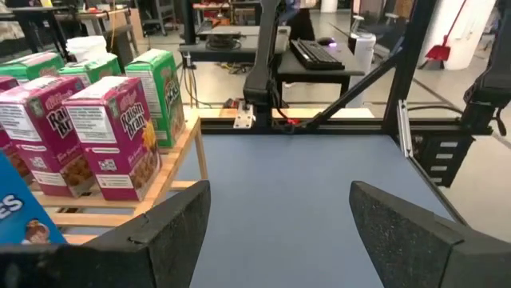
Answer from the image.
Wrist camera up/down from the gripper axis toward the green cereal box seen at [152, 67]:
Up.
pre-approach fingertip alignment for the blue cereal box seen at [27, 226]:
Left 17.6 centimeters, down 6.2 centimeters.
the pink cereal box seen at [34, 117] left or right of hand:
Left.
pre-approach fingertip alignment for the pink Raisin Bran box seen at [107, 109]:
Left 14.4 centimeters, up 0.9 centimeters.
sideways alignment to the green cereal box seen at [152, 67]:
Left 14.2 centimeters.
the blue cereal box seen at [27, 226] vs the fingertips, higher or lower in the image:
Lower.
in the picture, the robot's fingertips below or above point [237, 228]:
Above.
